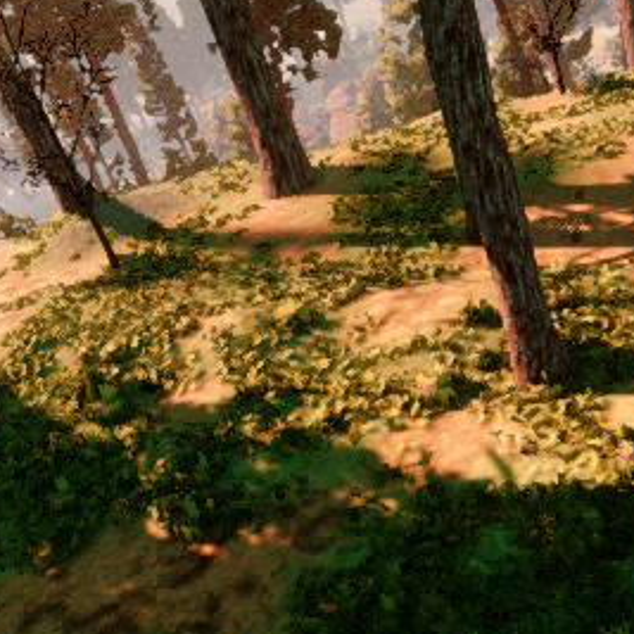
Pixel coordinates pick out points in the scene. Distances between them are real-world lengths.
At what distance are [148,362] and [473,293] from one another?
6.04 m

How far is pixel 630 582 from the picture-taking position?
7.67 m

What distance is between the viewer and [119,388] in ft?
44.7

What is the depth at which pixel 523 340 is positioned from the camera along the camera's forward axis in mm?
10729

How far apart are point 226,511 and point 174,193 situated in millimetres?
14358

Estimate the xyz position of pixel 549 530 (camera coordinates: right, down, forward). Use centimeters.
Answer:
(257, 237, 858)

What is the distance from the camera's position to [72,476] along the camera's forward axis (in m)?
11.8

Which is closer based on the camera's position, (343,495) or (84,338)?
(343,495)

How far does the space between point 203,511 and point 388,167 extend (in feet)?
41.3

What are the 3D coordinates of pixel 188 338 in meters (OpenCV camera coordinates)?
(-2.45, 0.40, 14.28)

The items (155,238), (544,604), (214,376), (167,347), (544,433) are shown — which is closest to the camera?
(544,604)

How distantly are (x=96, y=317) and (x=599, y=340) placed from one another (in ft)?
31.5

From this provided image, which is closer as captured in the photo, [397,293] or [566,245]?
[397,293]

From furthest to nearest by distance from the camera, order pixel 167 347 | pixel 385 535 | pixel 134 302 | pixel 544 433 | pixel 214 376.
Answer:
pixel 134 302, pixel 167 347, pixel 214 376, pixel 544 433, pixel 385 535

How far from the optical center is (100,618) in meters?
9.51

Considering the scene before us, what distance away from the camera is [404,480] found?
10311 mm

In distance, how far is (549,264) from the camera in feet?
47.0

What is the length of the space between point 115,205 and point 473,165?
14.8m

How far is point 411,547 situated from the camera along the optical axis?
9221mm

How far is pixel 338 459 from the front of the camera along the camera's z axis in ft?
35.8

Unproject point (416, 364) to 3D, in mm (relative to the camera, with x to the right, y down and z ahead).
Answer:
(1568, 756, 12202)

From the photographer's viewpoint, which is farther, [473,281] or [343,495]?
[473,281]

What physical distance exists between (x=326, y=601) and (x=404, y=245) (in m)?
9.20
